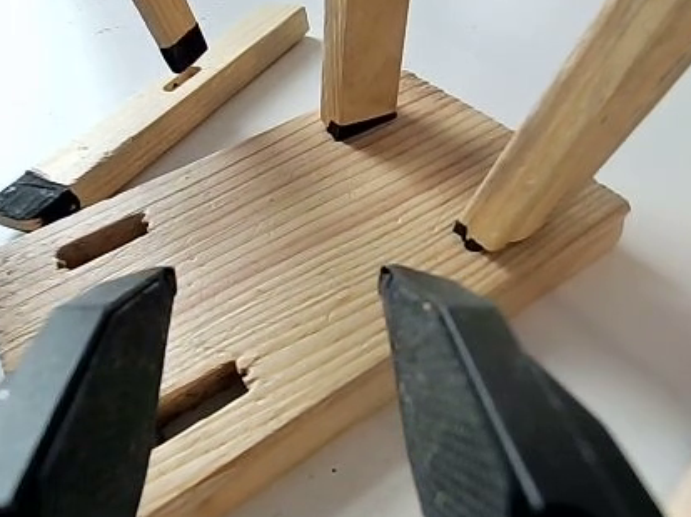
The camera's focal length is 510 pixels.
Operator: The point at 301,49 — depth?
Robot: about 34 centimeters
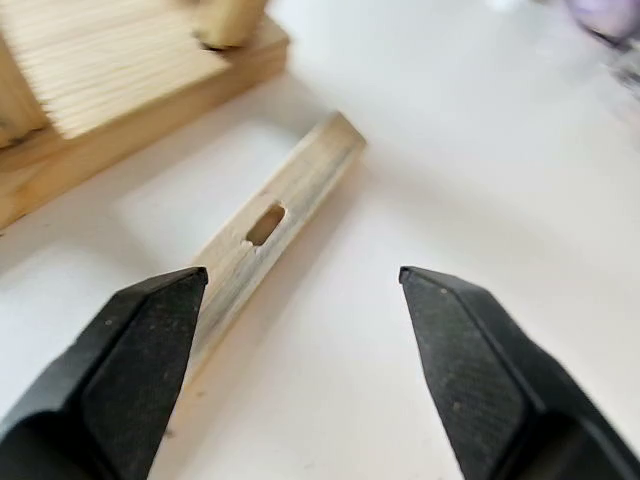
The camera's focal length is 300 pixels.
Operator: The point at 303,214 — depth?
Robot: about 16 centimeters
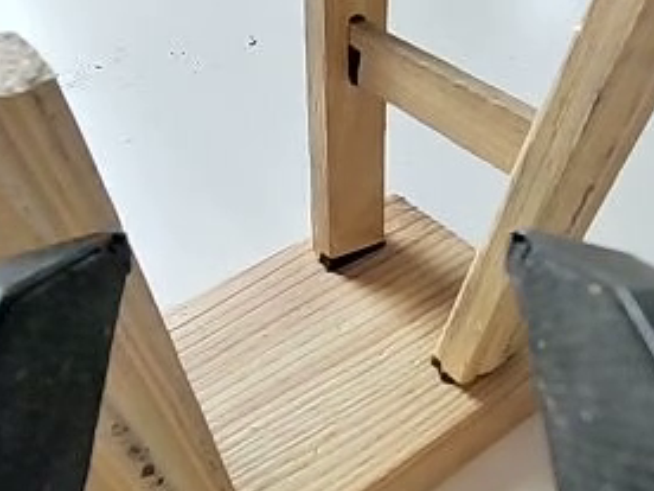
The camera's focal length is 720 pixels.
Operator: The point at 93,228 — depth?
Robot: about 12 centimeters
